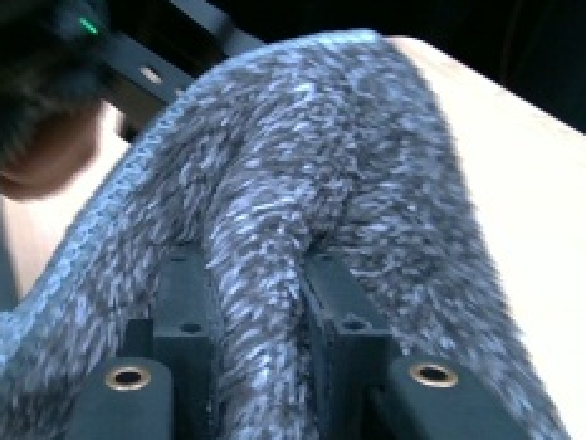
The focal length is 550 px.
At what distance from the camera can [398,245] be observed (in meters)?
0.110

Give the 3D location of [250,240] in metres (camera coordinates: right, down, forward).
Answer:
(-0.007, 0.003, 0.092)

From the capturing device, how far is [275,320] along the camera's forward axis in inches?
3.32

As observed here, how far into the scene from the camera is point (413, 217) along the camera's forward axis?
11.4cm

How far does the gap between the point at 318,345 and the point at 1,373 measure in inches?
1.99

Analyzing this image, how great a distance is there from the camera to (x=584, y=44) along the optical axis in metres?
1.366

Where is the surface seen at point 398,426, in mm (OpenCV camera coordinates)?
(12, 24, 66)

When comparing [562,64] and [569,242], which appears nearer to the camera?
[569,242]

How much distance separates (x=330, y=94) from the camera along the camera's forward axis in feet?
0.368

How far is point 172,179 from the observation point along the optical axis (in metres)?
0.094

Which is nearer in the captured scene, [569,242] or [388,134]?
[388,134]

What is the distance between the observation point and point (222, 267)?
90 mm

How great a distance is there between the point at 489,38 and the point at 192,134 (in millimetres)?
1481

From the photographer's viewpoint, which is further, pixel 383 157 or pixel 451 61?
pixel 451 61

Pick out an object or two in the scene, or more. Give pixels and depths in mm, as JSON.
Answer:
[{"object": "cloth", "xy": [323, 159], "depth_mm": 103}]

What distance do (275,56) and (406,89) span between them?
0.102 feet

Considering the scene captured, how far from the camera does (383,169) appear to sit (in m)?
0.114

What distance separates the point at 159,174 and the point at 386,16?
1.353 meters
